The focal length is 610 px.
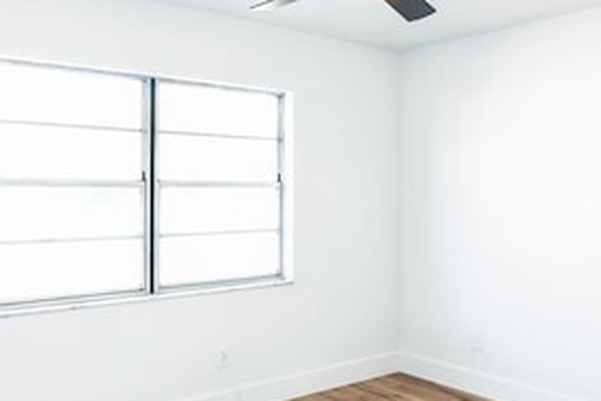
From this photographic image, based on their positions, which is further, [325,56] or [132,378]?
[325,56]

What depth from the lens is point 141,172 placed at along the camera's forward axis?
12.4 feet

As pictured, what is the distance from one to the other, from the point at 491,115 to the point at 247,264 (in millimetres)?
2012

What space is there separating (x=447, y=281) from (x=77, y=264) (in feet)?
8.43

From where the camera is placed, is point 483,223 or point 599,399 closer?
point 599,399

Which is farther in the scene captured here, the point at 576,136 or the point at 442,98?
the point at 442,98

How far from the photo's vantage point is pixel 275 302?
13.9 ft

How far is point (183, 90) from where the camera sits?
3962 mm

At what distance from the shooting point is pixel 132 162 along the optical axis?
12.4 ft

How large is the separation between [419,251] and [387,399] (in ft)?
3.88

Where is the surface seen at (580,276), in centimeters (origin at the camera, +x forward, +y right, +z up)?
(368, 176, -48)

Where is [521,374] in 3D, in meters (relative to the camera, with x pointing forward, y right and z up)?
(4.01, 1.50, -1.17)

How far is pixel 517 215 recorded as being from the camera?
160 inches

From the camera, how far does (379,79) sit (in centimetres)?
478

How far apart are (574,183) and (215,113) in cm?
237

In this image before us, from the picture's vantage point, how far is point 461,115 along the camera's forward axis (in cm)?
443

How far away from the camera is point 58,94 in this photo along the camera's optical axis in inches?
139

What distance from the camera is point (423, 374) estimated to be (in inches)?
184

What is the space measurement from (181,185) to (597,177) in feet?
8.51

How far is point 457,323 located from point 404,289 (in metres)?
0.59

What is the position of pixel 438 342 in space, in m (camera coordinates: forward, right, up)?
(4.59, 1.07, -1.09)
